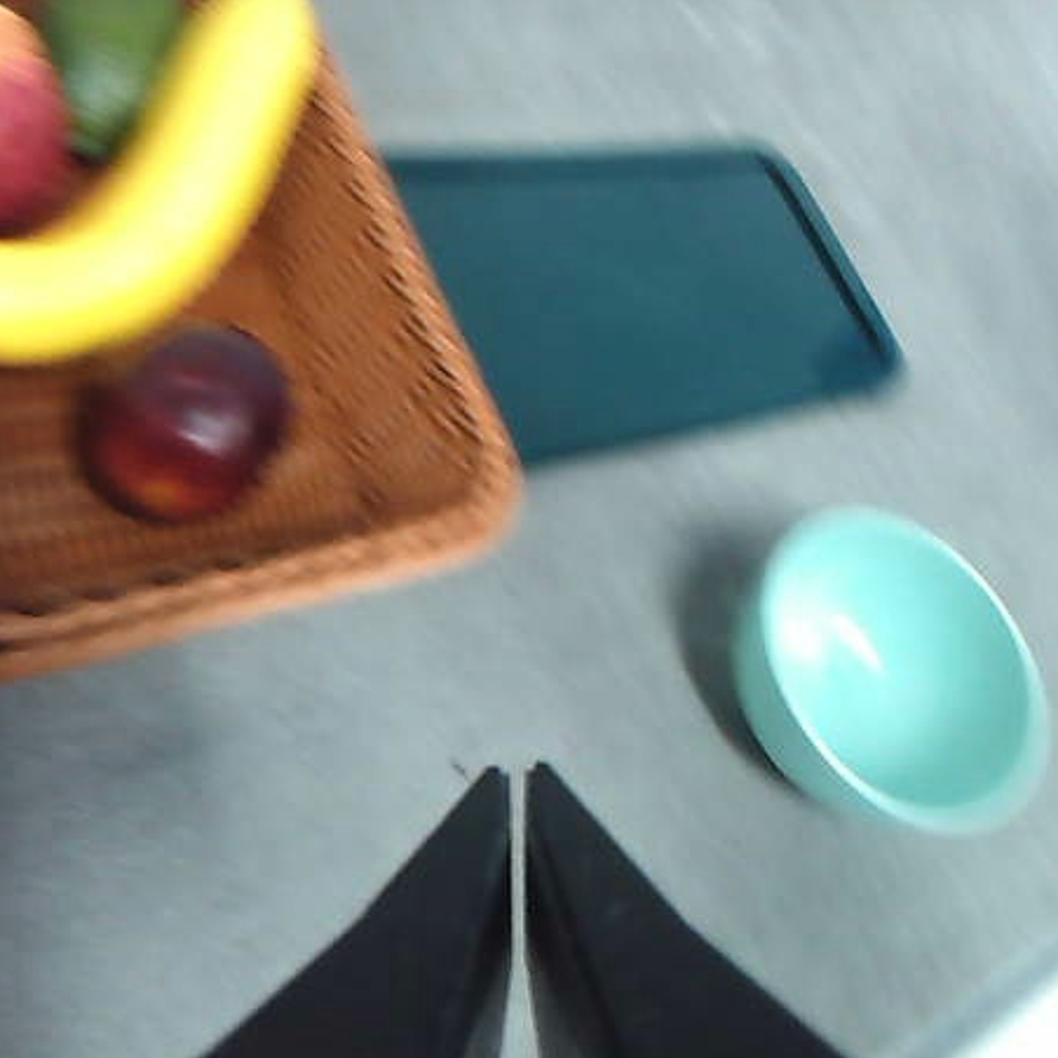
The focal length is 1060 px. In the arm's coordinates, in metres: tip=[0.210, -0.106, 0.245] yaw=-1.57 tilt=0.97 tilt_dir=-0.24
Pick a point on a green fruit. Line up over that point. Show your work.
Green fruit: pixel (111, 48)
Going straight down, the gripper lands at: (261, 1052)
Gap right in the picture ≈ -0.101 m
Gap up in the picture ≈ 0.302 m
Picture right, in the arm's axes = (cos(yaw), sin(yaw)) = (cos(-1.57), sin(-1.57)) = (0.001, -1.000)
Picture up, in the arm's axes = (-sin(yaw), cos(yaw)) = (1.000, 0.001)
Move = gap right × picture right + gap up × picture up = -0.101 × (0.001, -1.000) + 0.302 × (1.000, 0.001) = (0.302, 0.101) m
Target = tip + move = (0.210, -0.106) + (0.302, 0.101) = (0.512, -0.005) m
Distance to move = √(0.302² + 0.101²) = 0.318 m
Lined up already (within 0.02 m)? 0.318 ≥ 0.02, so no
